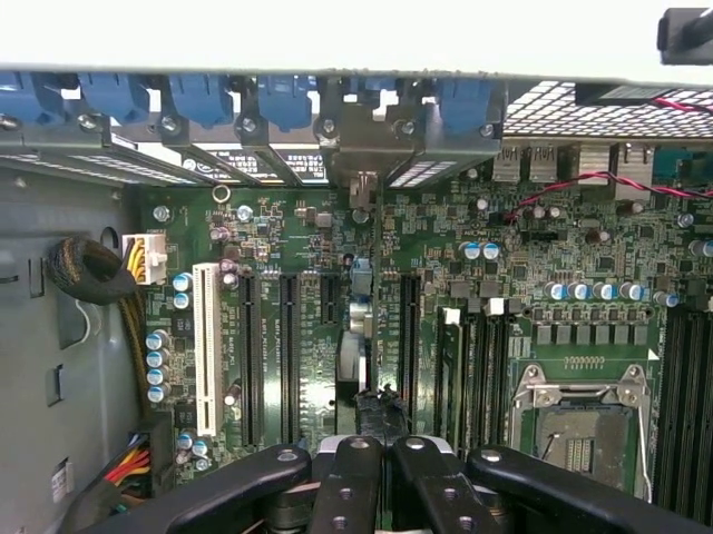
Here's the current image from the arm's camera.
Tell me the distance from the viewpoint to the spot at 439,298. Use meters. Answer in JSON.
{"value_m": 0.227}

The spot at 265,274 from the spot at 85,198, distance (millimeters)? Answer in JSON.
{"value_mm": 86}

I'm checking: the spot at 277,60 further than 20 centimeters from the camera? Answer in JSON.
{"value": false}

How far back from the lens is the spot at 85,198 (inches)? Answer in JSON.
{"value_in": 7.2}

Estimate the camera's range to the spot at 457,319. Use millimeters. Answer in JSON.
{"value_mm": 210}

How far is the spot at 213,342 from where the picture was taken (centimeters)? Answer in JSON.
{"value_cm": 21.7}

